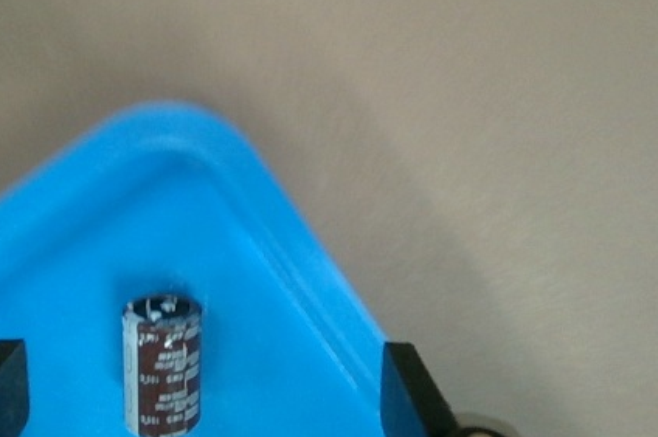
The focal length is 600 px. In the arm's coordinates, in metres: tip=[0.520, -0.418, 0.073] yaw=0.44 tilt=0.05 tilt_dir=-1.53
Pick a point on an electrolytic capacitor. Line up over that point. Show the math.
Electrolytic capacitor: pixel (163, 326)
Spot straight below the gripper: (220, 278)
Offset right in the image ≈ -0.021 m
Offset up in the image ≈ -0.012 m
Image right, in the arm's axes = (cos(yaw), sin(yaw)) = (cos(0.44), sin(0.44)) = (0.905, 0.426)
Image up, in the arm's axes = (-sin(yaw), cos(yaw)) = (-0.426, 0.905)
Move = offset right × image right + offset up × image up = -0.021 × (0.905, 0.426) + (-0.012) × (-0.426, 0.905) = (-0.014, -0.020) m
New position = tip + move = (0.520, -0.418) + (-0.014, -0.020) = (0.506, -0.438) m
Length of the move = √((-0.014)² + (-0.020)²) = 0.024 m
Lined up to begin with (within 0.02 m)? 0.024 ≥ 0.02, so no
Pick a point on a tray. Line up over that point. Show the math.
Tray: pixel (160, 203)
Spot straight below the gripper: (220, 278)
Offset right in the image ≈ -0.023 m
Offset up in the image ≈ 0.031 m
Image right, in the arm's axes = (cos(yaw), sin(yaw)) = (cos(0.44), sin(0.44)) = (0.905, 0.426)
Image up, in the arm's axes = (-sin(yaw), cos(yaw)) = (-0.426, 0.905)
Move = offset right × image right + offset up × image up = -0.023 × (0.905, 0.426) + 0.031 × (-0.426, 0.905) = (-0.034, 0.018) m
New position = tip + move = (0.520, -0.418) + (-0.034, 0.018) = (0.486, -0.400) m
Length of the move = √((-0.034)² + 0.018²) = 0.038 m
Lined up to begin with (within 0.02 m)? 0.038 ≥ 0.02, so no
